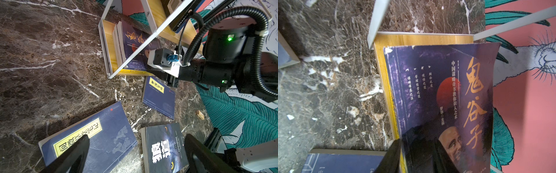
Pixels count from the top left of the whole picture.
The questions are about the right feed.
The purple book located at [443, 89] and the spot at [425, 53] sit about 4.3 centimeters from each other.
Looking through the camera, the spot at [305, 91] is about 11.2 centimeters away.
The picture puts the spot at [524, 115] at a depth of 27.9 centimeters.
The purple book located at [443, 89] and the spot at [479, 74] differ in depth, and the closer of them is the purple book located at [443, 89].
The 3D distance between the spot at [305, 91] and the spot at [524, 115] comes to 47.4 centimeters.
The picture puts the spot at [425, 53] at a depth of 9.5 centimeters.
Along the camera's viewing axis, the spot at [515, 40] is 25.4 centimeters out.
